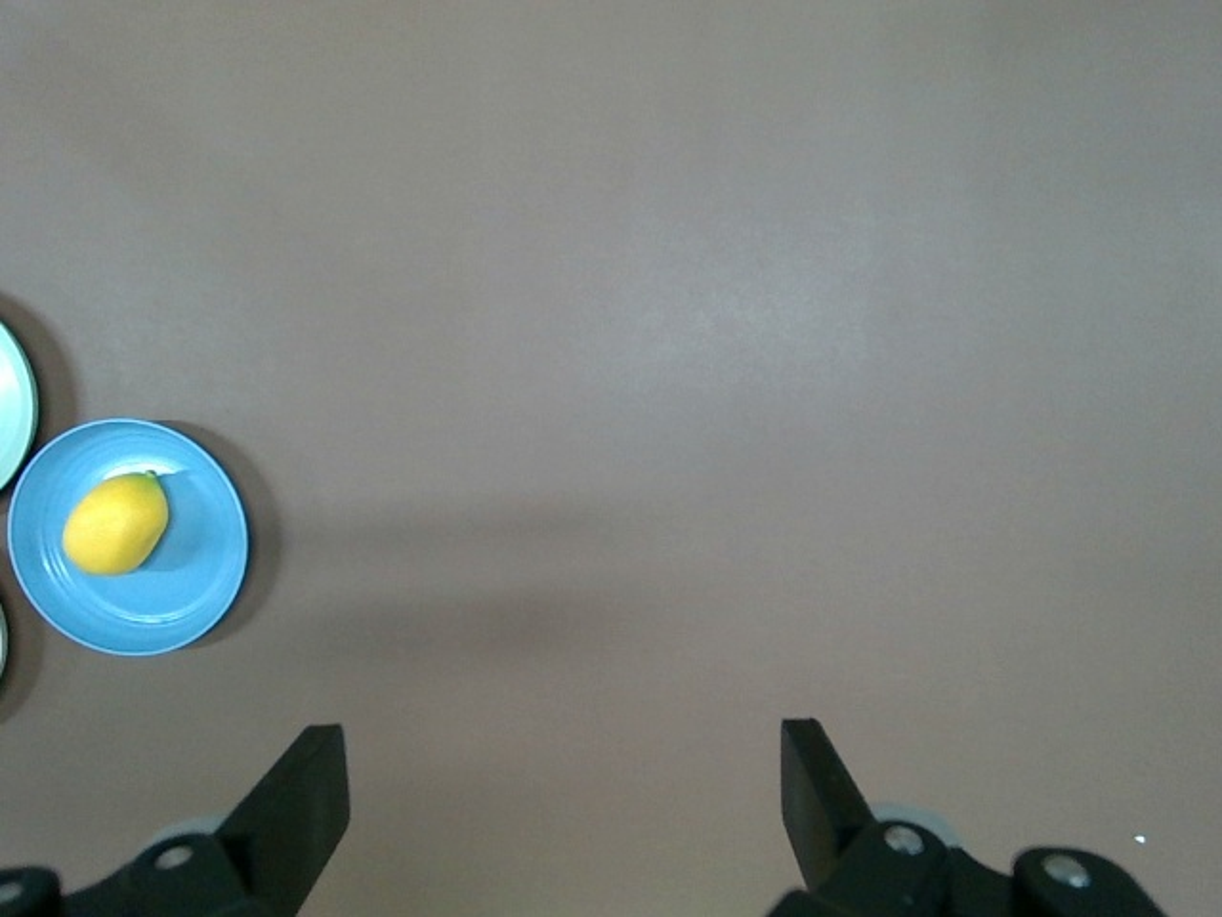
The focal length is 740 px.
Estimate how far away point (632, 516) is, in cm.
61.4
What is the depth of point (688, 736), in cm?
63.1
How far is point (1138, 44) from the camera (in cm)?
57.0
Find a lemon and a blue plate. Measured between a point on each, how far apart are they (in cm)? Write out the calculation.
Lemon: at (117, 526), depth ≈ 56.2 cm
Blue plate: at (149, 610), depth ≈ 61.4 cm
Gap across the image ≈ 7.5 cm
Depth gap = 61.4 − 56.2 = 5.2 cm
Distance = √(gap across the image² + depth gap²) = √(7.5² + 5.2²) = 9.1 cm
